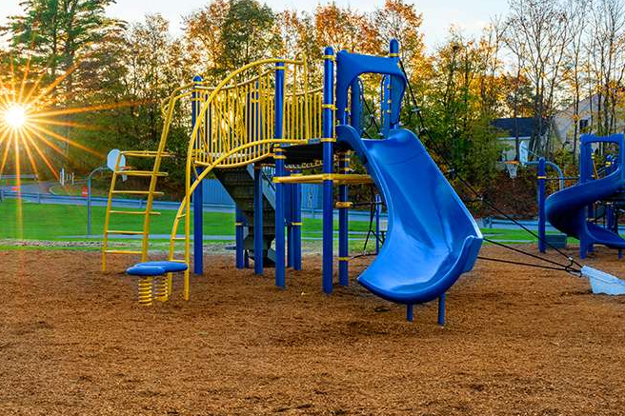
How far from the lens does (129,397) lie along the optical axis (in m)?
4.87

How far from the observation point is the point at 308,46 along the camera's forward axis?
44478mm

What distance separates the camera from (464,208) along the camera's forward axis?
805 cm

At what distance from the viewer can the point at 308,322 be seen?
7840 millimetres

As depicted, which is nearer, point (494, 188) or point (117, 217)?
point (117, 217)

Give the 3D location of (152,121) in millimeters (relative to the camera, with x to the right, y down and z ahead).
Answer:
(-11420, -6202, 51465)

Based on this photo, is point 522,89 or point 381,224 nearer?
point 381,224

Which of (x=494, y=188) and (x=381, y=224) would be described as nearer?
(x=381, y=224)

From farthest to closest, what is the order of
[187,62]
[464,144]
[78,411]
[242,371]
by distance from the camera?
[187,62] → [464,144] → [242,371] → [78,411]

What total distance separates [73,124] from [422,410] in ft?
168

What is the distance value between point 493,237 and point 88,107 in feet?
123

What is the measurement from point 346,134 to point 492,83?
38739 mm

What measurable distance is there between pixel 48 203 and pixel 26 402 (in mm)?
36153

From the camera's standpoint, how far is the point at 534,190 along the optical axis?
43.1 m

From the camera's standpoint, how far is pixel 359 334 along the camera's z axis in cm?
719

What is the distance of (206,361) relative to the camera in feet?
19.6

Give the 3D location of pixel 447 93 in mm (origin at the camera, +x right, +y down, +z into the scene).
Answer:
(7999, -6781, 42665)

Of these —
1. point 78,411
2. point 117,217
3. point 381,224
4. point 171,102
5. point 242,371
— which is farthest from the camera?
point 117,217

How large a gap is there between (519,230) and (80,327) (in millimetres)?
23126

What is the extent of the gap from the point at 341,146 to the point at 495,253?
26.9 feet

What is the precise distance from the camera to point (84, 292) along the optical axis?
993cm

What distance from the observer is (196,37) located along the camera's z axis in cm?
4949

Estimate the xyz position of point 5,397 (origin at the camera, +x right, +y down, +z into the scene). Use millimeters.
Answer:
(-2085, 1286, 4850)
